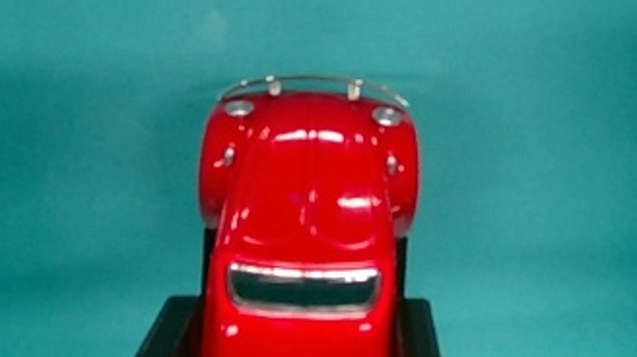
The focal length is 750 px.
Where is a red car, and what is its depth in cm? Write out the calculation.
Location: (309, 167)
Endpoints: (205, 302), (395, 309)
Size in pixels = √((395 − 205)² + (309 − 302)²) = 190 px
Physical size ≈ 3.4 cm
Depth = focal length × physical size ÷ size in pixels = 750 × 3.4 ÷ 190 = 13.4 cm
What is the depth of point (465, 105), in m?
0.186
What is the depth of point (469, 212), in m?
0.191
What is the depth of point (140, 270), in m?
0.193
